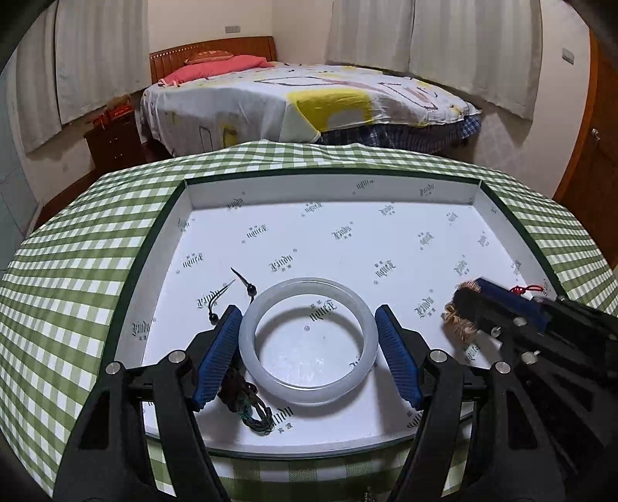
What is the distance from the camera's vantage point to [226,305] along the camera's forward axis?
14.9 centimetres

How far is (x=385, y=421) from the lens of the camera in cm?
9.9

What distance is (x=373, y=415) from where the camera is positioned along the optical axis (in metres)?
0.102

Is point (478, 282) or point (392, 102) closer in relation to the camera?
point (478, 282)

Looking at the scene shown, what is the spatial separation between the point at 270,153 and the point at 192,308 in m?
0.262

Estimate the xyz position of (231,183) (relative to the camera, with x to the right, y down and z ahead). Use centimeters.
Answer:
(-7.4, -6.2, 21.2)

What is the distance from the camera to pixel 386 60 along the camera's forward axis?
1237 millimetres

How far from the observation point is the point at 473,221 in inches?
8.67

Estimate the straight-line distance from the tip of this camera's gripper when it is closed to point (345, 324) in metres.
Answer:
0.028

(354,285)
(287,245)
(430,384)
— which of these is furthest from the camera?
(287,245)

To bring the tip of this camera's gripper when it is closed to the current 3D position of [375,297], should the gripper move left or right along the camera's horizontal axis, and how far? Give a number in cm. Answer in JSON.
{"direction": "right", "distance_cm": 4.5}

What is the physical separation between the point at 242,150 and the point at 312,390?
13.51 inches

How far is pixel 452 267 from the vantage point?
174 millimetres

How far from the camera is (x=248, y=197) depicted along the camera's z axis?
0.222 meters

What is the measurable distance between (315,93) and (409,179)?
0.966 ft

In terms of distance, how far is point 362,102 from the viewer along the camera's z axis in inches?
17.38

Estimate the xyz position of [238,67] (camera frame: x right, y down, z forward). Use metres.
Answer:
(-0.574, -1.474, 1.457)

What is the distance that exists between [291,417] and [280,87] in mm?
538

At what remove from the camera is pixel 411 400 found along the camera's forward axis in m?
0.063

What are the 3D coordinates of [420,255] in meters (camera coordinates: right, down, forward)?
(0.093, 0.005, 0.184)

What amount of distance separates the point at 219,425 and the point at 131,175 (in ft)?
1.509

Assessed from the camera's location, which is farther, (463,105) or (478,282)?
(463,105)

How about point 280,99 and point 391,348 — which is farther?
point 280,99

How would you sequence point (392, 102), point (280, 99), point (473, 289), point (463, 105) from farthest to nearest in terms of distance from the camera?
point (463, 105)
point (392, 102)
point (280, 99)
point (473, 289)

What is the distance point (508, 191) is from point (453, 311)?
31.8cm

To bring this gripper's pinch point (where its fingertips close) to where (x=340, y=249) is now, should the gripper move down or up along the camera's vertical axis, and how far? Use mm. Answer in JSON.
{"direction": "up", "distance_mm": 34}

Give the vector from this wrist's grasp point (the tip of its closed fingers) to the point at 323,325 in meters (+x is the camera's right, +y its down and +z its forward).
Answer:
(0.009, 0.012, 0.011)
